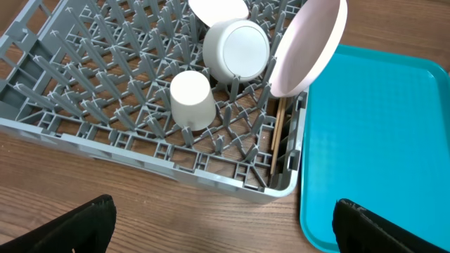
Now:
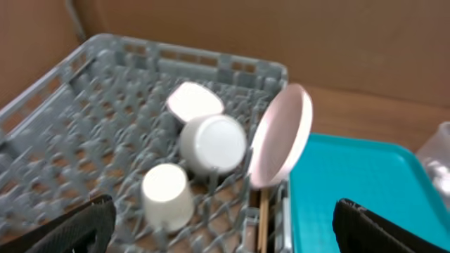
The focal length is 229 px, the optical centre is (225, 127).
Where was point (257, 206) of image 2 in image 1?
[274, 114]
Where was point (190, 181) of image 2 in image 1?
[212, 88]
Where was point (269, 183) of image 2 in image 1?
[288, 94]
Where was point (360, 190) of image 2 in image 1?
[377, 106]
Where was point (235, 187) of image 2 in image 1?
[254, 96]
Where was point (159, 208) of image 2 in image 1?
[185, 110]
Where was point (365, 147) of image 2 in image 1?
[396, 62]
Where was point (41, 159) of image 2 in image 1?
[72, 61]
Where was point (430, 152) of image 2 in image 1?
out of view
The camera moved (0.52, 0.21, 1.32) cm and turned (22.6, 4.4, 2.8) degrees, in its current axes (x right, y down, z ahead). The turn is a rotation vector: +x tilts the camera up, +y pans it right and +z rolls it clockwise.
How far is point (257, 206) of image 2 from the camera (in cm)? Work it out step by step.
Same point in image 1: (274, 114)
Lens distortion: small
With the camera's turn undone = (274, 114) rotated by (-22.6, -4.4, -2.8) degrees = (259, 205)
Parallax in x = 259 - 257 = 2 px, too small to triangulate
Estimated depth ≈ 40.8 cm
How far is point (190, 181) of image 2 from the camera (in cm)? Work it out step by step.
Same point in image 1: (212, 88)
Lens distortion: small
With the camera's turn undone = (212, 88) rotated by (-22.6, -4.4, -2.8) degrees = (194, 181)
Parallax in x = 194 - 190 = 4 px, too small to triangulate
Estimated depth ≈ 41.7 cm
